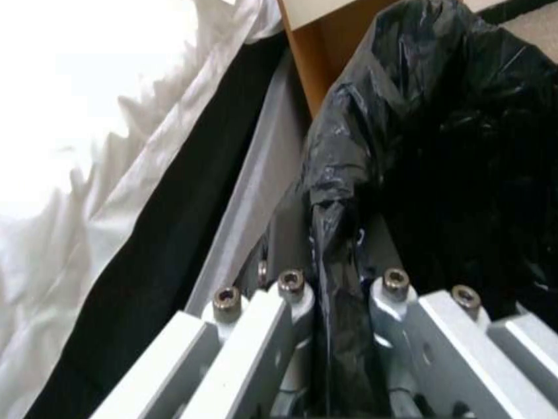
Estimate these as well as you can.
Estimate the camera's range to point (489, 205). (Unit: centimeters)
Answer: Estimated at 18.1 centimeters.
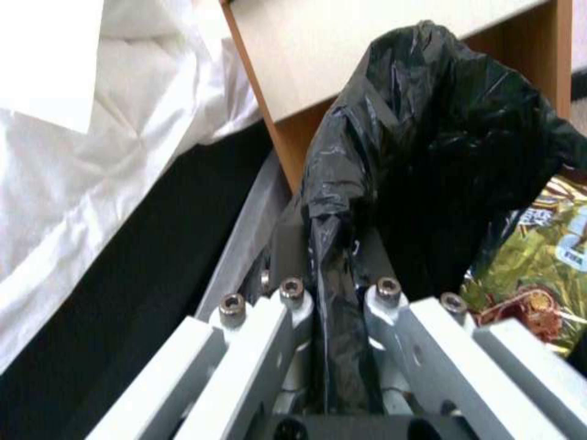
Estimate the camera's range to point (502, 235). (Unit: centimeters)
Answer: Estimated at 20.5 centimeters.
